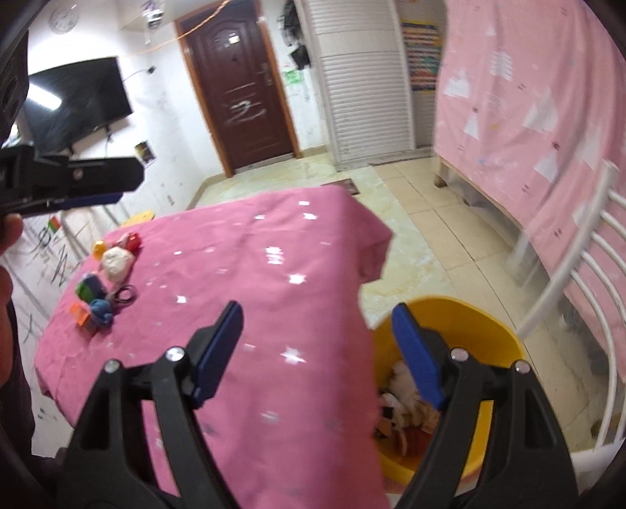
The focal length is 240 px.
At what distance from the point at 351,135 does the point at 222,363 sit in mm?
2039

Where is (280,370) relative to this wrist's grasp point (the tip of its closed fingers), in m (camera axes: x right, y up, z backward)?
(-0.027, -0.050, -0.023)

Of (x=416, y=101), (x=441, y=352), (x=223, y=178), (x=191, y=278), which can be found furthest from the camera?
(x=223, y=178)

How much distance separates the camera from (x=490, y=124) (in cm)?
86.2

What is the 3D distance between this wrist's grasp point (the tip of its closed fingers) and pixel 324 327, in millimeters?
50

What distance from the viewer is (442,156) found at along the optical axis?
1.356m

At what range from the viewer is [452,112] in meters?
1.101

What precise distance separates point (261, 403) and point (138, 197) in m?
1.818

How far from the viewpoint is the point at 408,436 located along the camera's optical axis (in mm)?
291

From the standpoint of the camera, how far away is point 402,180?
1.743 metres

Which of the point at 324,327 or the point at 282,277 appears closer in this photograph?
the point at 324,327

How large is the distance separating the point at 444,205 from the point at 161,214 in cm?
210.4

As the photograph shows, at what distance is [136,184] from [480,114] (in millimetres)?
1408

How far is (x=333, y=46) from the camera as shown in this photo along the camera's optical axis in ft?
4.366

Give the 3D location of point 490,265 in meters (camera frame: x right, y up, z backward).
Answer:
(0.884, -0.093, -0.997)

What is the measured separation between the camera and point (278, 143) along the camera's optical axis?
244.1 centimetres

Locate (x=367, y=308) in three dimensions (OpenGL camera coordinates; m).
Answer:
(0.218, -0.267, -1.010)

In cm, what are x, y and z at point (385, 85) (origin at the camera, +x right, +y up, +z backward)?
(54.3, 129.7, -156.3)

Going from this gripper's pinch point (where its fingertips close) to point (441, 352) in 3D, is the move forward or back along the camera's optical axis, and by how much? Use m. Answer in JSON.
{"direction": "back", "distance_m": 0.056}

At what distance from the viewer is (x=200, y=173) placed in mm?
2460

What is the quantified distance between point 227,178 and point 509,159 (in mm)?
2617

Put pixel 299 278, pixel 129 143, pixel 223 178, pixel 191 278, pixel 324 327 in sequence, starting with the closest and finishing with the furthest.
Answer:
pixel 324 327 → pixel 299 278 → pixel 191 278 → pixel 129 143 → pixel 223 178

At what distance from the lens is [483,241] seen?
1118 millimetres

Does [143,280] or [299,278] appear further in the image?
[143,280]

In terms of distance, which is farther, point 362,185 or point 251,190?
point 251,190

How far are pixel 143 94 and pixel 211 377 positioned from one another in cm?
238.8

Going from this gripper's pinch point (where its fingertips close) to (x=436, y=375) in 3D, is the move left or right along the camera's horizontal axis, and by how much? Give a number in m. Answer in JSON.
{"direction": "right", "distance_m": 0.038}
